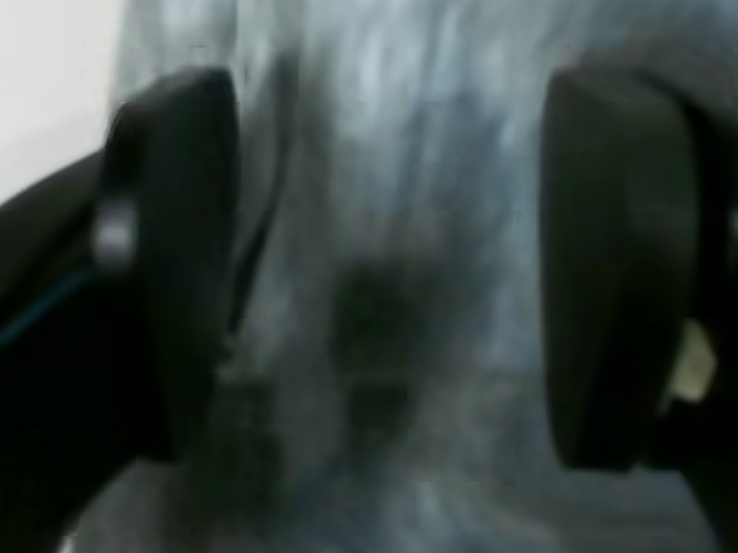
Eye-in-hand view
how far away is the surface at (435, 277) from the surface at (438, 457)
My estimate is 1.2 inches.
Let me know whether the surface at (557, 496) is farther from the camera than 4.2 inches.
Yep
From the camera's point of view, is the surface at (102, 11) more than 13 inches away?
Nope
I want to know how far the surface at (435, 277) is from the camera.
I'd say 6.2 inches.
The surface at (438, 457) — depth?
Approximately 6.4 inches.
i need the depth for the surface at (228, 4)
Maybe 5.7 inches.
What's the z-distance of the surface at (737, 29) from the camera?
Roughly 6.1 inches.
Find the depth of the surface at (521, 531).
6.4 inches, roughly.
